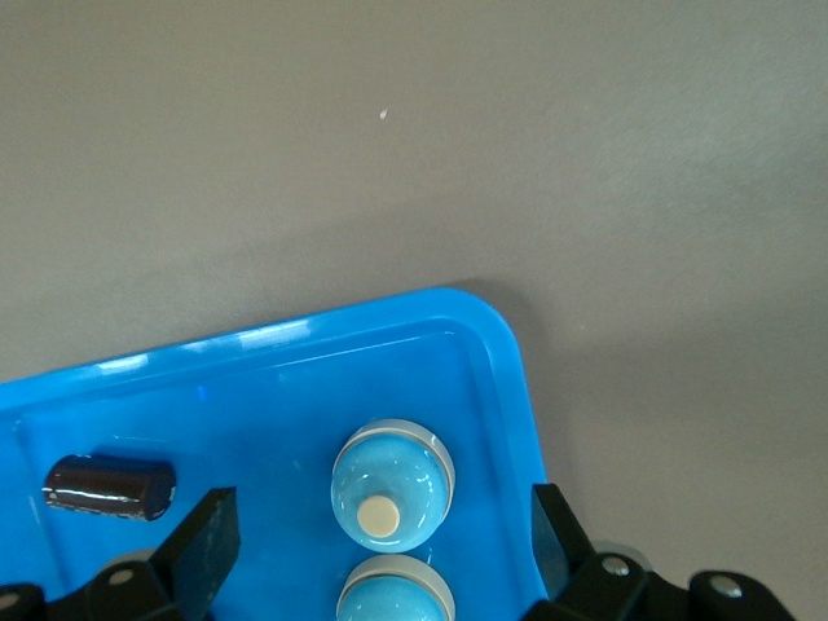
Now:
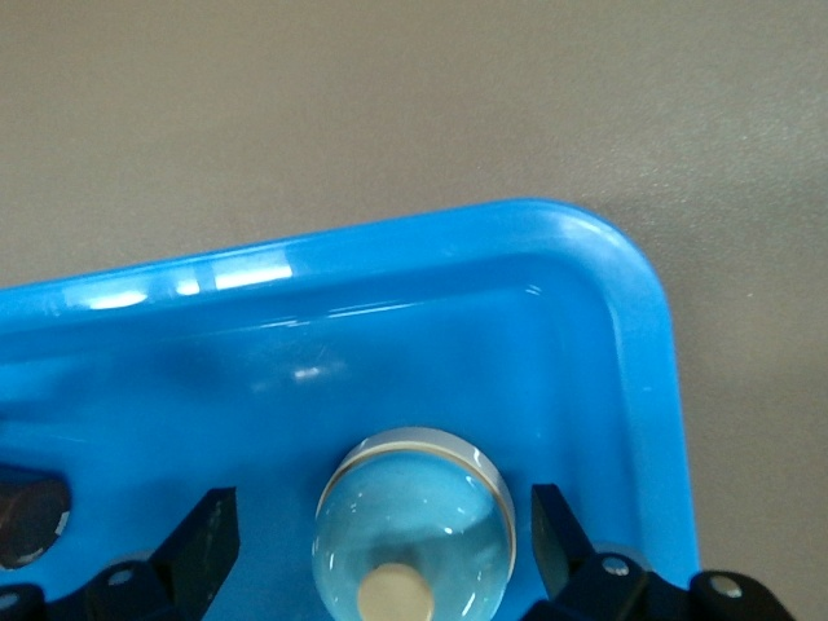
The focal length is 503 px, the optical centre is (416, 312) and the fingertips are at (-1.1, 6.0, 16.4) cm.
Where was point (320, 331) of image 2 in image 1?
[329, 364]
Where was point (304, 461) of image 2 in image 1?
[324, 442]
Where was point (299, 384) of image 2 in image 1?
[319, 396]
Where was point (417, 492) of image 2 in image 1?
[389, 456]
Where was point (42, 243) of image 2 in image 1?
[143, 321]
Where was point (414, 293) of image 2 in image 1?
[383, 339]
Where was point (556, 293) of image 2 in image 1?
[461, 336]
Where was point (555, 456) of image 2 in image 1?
[471, 428]
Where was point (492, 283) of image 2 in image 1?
[426, 331]
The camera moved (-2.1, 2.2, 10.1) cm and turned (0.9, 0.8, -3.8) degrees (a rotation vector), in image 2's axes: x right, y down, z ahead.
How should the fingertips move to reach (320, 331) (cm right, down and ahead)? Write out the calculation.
In image 1: (329, 364)
Lens distortion: small
Corrected for the turn = (329, 364) rotated by (-0.9, -0.8, 3.8) degrees = (318, 366)
Parallax in y = 366 - 331 = 35 px
Pixels from centre = 366 - 312 = 54 px
Depth = (focal length * move down - pixels from centre * move ahead) / parallax = (503 * 2.2 - 54 * 10.1) / 35 = (1106.6 - 545.4) / 35 = 561.2 / 35 = 16.0 cm
Right of the camera = (x - centre x) * depth / focal length = (320 - 416) * 16.0 / 503 = -3.1 cm
Down from the camera = (y - centre y) * depth / focal length = (331 - 312) * 16.0 / 503 = 0.6 cm
From the fingertips = (right, down, depth) - fingertips = (-3.1, 0.6, 16.0) - (-1.1, 6.0, 16.4) = (-2.0, -5.4, -0.4) cm
If I closed now, would that point be between the fingertips? no
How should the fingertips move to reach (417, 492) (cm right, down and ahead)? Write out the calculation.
In image 1: (389, 456)
Lens distortion: small
Corrected for the turn = (389, 456) rotated by (-0.9, -0.8, 3.8) degrees = (372, 462)
Parallax in x = 372 - 417 = -45 px
Pixels from centre = 372 - 416 = -44 px
Depth = (focal length * move right - pixels from centre * move ahead) / parallax = (503 * (-2.1) - (-44) * 10.1) / (-45) = (-1056.3 - (-444.4)) / (-45) = -611.9 / (-45) = 13.6 cm
Right of the camera = (x - centre x) * depth / focal length = (417 - 416) * 13.6 / 503 = 0.0 cm
Down from the camera = (y - centre y) * depth / focal length = (492 - 312) * 13.6 / 503 = 4.9 cm
From the fingertips = (right, down, depth) - fingertips = (0.0, 4.9, 13.6) - (-1.1, 6.0, 16.4) = (1.1, -1.1, -2.8) cm
If I closed now, would that point be between the fingertips? maybe
